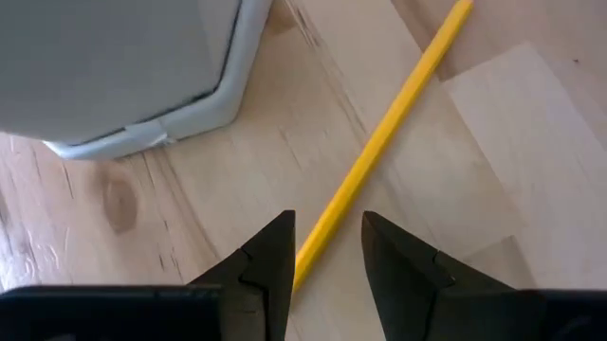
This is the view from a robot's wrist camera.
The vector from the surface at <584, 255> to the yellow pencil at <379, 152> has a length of 3.6 in.
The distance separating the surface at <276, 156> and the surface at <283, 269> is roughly 2.8 in.
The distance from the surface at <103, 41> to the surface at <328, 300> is 4.6 in.
